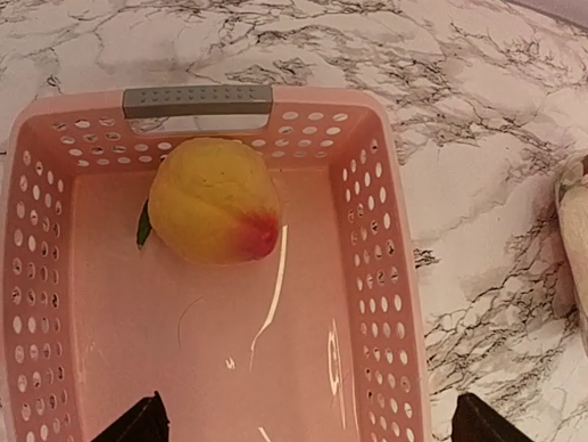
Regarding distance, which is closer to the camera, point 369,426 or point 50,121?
point 50,121

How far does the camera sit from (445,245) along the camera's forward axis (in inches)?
11.36

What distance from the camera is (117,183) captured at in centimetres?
24.8

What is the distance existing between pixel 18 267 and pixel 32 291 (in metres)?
0.018

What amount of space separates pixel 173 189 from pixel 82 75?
0.548ft

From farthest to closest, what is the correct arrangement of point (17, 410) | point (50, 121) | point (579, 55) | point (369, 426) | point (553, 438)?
point (579, 55) > point (553, 438) > point (369, 426) > point (50, 121) > point (17, 410)

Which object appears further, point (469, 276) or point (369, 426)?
point (469, 276)

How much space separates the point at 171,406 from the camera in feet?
0.720

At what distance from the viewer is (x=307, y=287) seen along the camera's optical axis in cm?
25.7

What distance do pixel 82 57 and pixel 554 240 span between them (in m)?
0.461

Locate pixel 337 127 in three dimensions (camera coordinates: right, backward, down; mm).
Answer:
(26, -226, -57)

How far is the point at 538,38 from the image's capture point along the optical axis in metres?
0.395

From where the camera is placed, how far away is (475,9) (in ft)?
1.239

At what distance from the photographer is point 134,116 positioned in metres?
0.189

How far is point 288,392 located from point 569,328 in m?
0.277

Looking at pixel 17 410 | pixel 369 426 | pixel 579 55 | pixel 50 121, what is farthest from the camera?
pixel 579 55

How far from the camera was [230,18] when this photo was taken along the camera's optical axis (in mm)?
303

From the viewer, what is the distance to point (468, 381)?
264 mm

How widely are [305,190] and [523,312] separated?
21.9 cm

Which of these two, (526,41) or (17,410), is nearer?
(17,410)

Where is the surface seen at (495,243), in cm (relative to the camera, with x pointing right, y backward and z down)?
(17.3, -29.9, 1.9)

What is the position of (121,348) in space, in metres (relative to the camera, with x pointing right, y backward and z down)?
(-0.112, -0.222, 0.082)

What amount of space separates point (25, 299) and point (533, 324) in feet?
1.246
